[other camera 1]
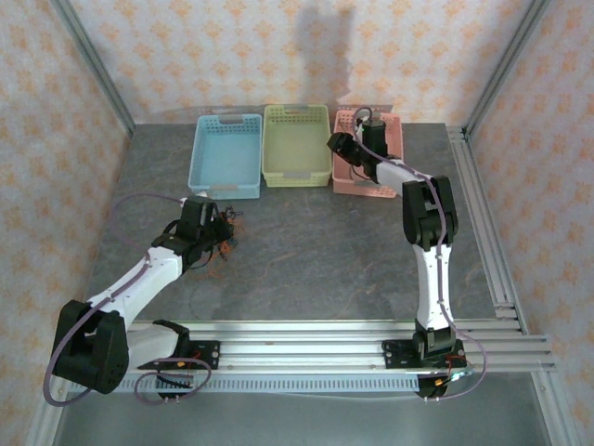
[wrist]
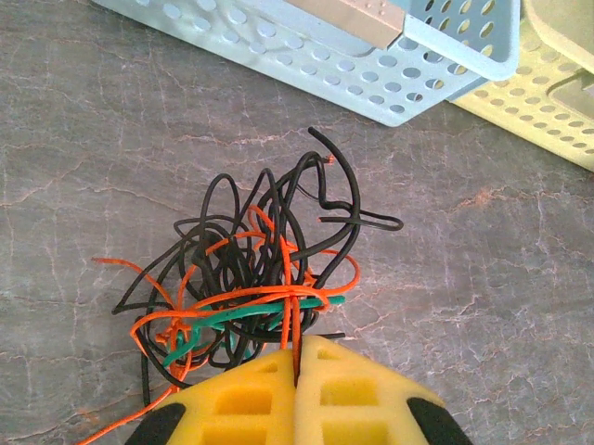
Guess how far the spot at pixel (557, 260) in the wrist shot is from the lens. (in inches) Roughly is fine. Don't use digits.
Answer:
Eleven inches
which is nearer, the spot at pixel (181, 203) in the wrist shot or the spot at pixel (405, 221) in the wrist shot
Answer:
The spot at pixel (181, 203) in the wrist shot
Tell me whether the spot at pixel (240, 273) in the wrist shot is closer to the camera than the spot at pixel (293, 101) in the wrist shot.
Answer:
Yes
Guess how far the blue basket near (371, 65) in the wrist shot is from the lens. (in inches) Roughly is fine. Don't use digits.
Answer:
Seven inches
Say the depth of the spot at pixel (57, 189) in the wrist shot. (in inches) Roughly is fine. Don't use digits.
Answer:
Six inches
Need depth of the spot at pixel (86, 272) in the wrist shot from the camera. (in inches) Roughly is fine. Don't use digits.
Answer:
Six inches
